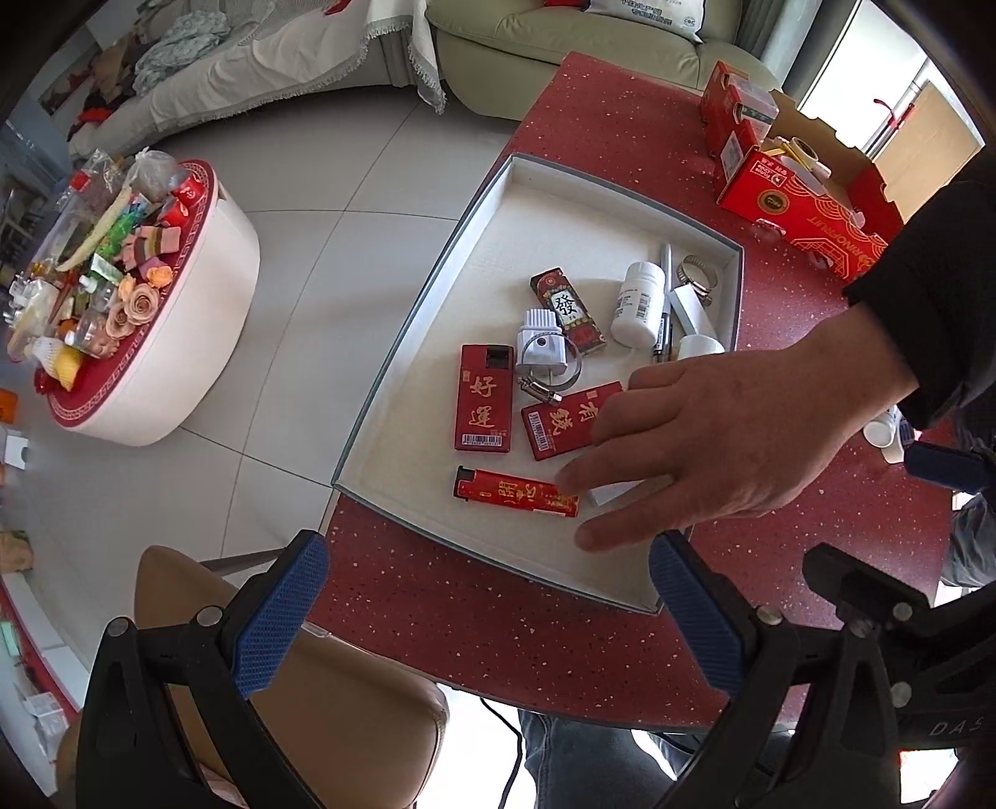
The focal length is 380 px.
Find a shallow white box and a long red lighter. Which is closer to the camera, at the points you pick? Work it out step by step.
Shallow white box: at (436, 299), depth ~ 25.6 cm
Long red lighter: at (514, 492), depth ~ 23.1 cm
Depths: 23.1 < 25.6
Answer: long red lighter
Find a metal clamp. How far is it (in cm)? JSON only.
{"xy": [698, 274], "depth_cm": 27.2}
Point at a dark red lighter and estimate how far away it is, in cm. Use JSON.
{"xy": [570, 312], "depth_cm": 25.1}
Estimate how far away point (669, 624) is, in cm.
22.5
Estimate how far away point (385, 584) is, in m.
0.234
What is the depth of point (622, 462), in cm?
17.1
